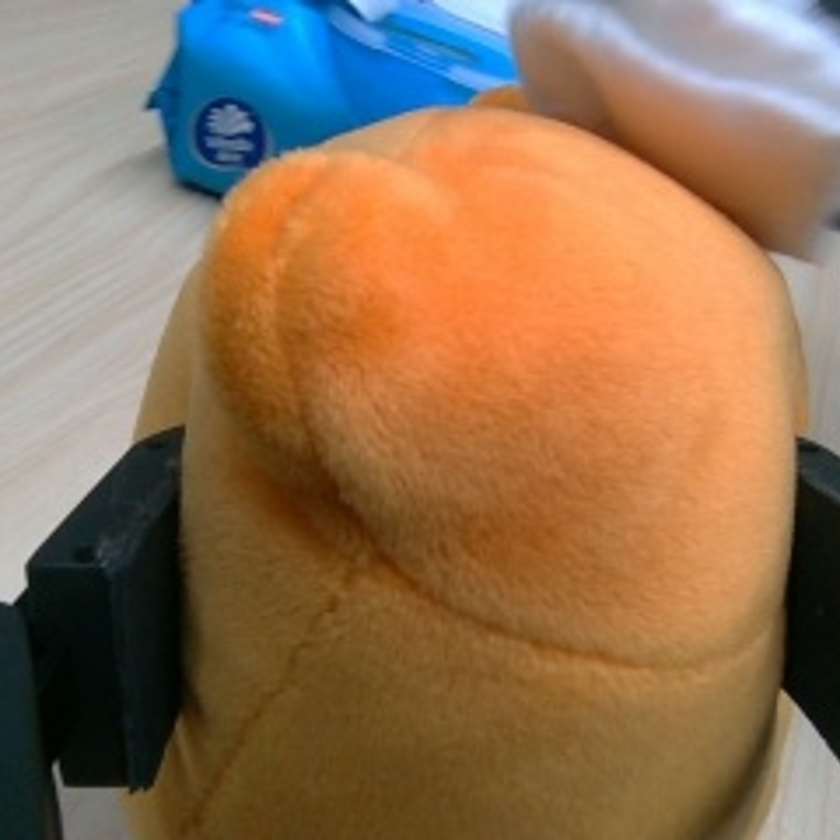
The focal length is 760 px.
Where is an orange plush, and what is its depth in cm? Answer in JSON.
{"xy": [484, 509], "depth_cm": 6.2}
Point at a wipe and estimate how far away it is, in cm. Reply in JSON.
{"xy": [726, 92], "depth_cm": 8.8}
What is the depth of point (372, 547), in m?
0.064
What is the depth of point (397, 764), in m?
0.066
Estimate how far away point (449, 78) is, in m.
0.274
